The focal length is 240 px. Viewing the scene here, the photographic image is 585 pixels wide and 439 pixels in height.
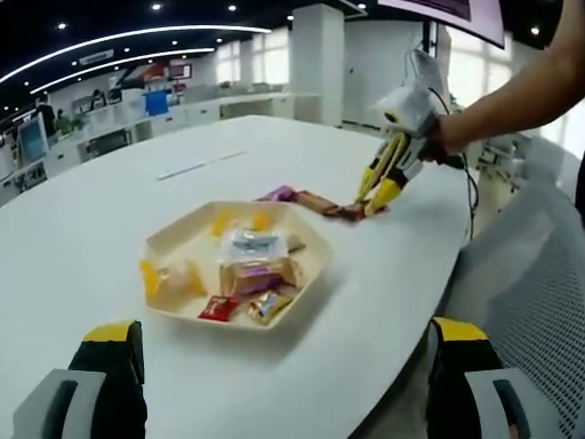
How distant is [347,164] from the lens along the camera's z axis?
58.5cm

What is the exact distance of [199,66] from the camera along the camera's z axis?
16.877 ft

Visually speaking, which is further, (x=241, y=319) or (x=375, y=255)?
(x=375, y=255)

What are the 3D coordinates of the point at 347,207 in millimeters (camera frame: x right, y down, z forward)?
(87, -19, 371)

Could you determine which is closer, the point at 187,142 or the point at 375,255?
the point at 375,255

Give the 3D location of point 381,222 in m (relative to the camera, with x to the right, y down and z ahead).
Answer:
(0.139, 0.004, 0.363)

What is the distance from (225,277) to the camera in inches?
9.29

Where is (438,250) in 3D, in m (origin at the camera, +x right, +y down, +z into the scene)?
(0.211, 0.044, 0.301)

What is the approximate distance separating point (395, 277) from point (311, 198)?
0.632 feet

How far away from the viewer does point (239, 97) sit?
10.010 ft

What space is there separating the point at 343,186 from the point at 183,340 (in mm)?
387

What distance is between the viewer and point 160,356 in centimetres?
16.9

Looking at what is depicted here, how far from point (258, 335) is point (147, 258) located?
148mm

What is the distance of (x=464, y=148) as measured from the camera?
0.995ft

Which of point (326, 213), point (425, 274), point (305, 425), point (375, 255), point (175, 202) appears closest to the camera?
point (305, 425)

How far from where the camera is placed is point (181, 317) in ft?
0.58

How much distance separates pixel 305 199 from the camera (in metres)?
0.40

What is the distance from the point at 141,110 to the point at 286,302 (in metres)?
2.62

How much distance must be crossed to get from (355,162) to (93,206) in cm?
65.1

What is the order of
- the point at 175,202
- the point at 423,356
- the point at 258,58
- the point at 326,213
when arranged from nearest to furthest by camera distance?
the point at 423,356, the point at 326,213, the point at 175,202, the point at 258,58

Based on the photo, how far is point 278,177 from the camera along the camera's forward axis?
0.51m

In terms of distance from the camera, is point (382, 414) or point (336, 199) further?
point (336, 199)

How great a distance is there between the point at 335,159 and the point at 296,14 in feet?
15.47
